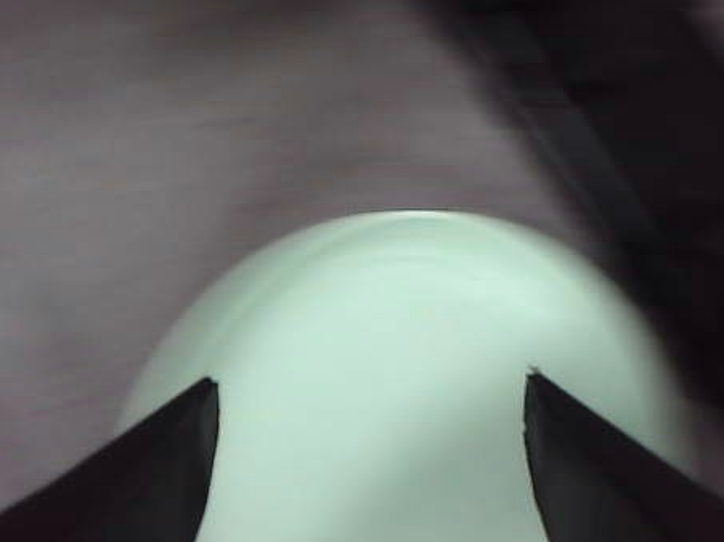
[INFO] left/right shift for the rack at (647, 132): Right: 4.9 inches.
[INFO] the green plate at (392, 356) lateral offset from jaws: Right: 0.3 inches.
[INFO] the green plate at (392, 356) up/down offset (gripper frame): Down: 3.3 inches.
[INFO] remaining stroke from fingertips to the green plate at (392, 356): 6.0 inches.
